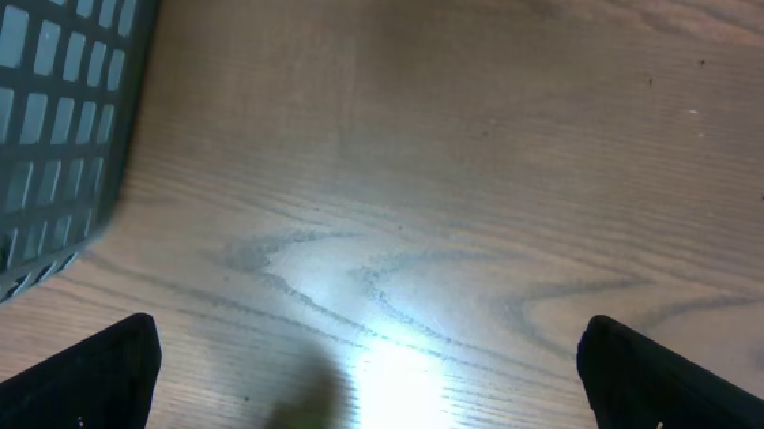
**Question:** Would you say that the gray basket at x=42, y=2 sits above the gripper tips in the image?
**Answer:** yes

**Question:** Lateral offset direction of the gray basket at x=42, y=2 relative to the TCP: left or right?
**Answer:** left

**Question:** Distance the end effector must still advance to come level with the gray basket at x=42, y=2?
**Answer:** 0.156 m

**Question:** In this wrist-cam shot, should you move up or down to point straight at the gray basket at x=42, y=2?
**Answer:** up

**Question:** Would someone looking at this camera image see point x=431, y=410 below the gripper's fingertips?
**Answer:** yes

